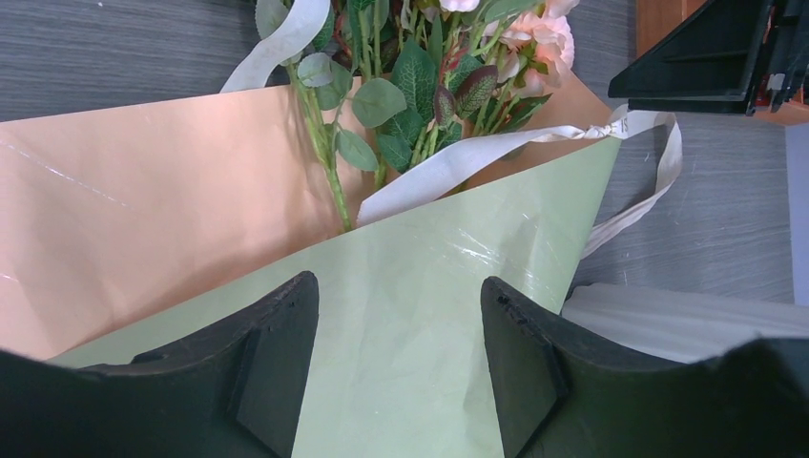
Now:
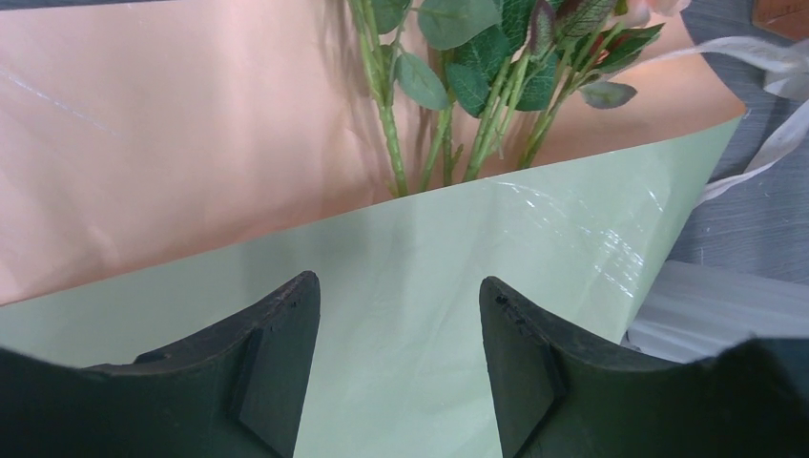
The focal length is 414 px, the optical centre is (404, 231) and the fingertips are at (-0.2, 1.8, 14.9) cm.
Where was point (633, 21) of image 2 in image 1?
[532, 91]
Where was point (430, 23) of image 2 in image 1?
[360, 109]
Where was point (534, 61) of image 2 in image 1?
[443, 129]
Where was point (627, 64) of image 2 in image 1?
[523, 125]
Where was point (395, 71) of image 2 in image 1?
[336, 143]
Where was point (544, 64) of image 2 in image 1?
[451, 131]
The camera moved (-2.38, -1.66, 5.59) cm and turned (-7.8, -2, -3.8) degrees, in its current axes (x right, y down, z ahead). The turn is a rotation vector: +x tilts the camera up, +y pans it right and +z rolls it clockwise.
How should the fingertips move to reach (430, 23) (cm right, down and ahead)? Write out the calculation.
Same point in image 1: (360, 109)
Lens distortion: small
With the camera's turn undone = (360, 109) rotated by (7.8, 2, 3.8) degrees = (383, 43)
Disparity in x = 383 - 430 = -47 px
Pixels from centre = 383 - 404 = -21 px
Depth = (focal length · move right - pixels from centre · move ahead) / disparity = (414 · (-2.38) - (-21) · 5.59) / (-47) = (-985.32 - (-117.39)) / (-47) = -867.93 / (-47) = 18.5 cm
Right of the camera = (x - centre x) · depth / focal length = (430 - 404) · 18.5 / 414 = 1.2 cm
Down from the camera = (y - centre y) · depth / focal length = (23 - 231) · 18.5 / 414 = -9.3 cm
From the fingertips = (right, down, depth) - fingertips = (1.2, -9.3, 18.5) - (-0.2, 1.8, 14.9) = (1.4, -11.1, 3.6) cm
Between the fingers? no
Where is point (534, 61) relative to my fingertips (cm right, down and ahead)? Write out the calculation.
Same point in image 1: (443, 129)
Lens distortion: small
With the camera's turn undone = (443, 129) rotated by (7.8, 2, 3.8) degrees = (469, 70)
Disparity in x = 469 - 534 = -65 px
Pixels from centre = 469 - 404 = 65 px
Depth = (focal length · move right - pixels from centre · move ahead) / disparity = (414 · (-2.38) - 65 · 5.59) / (-65) = (-985.32 - 363.35) / (-65) = -1348.67 / (-65) = 20.7 cm
Right of the camera = (x - centre x) · depth / focal length = (534 - 404) · 20.7 / 414 = 6.5 cm
Down from the camera = (y - centre y) · depth / focal length = (61 - 231) · 20.7 / 414 = -8.5 cm
From the fingertips = (right, down, depth) - fingertips = (6.5, -8.5, 20.7) - (-0.2, 1.8, 14.9) = (6.7, -10.3, 5.8) cm
Between the fingers? no
